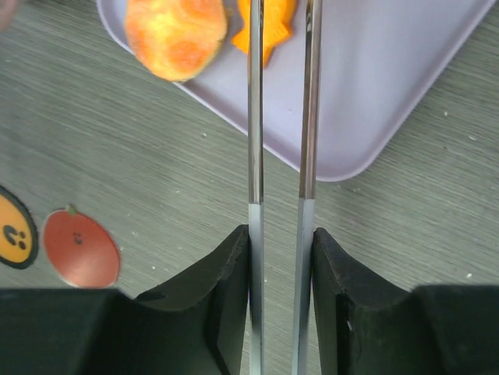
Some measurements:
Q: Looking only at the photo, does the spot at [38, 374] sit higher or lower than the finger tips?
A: Lower.
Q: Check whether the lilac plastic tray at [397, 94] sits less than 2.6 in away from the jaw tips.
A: No.
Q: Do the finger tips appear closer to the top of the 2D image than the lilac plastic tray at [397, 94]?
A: No.
